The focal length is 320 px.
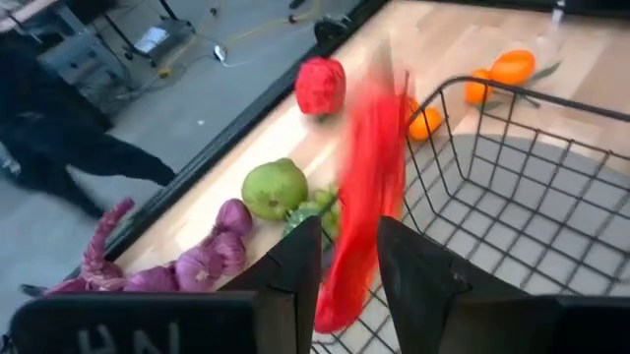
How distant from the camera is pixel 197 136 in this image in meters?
2.268

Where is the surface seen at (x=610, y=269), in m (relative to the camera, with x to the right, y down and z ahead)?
(0.255, 0.078, 0.274)

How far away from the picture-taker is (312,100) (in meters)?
0.471

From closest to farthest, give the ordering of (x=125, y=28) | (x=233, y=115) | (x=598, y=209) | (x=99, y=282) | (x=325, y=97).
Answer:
(x=598, y=209) < (x=99, y=282) < (x=325, y=97) < (x=233, y=115) < (x=125, y=28)

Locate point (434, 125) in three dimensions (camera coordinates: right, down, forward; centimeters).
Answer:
(14.7, -6.9, 40.0)

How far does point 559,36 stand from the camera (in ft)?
1.501

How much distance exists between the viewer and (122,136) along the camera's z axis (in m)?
2.627

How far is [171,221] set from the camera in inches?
19.24

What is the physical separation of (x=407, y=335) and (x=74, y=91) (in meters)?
3.322

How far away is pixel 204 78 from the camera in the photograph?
277.1 cm

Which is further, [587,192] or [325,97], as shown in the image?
[325,97]

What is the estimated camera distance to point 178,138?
2.338 m

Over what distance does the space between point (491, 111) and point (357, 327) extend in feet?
1.059

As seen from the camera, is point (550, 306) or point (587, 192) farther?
point (587, 192)

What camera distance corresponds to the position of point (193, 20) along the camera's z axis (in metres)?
3.711

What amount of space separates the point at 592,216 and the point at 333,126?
0.333 meters

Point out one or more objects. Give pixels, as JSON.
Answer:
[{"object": "blurred red chili", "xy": [366, 187]}]

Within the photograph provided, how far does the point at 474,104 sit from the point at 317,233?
1.375 feet
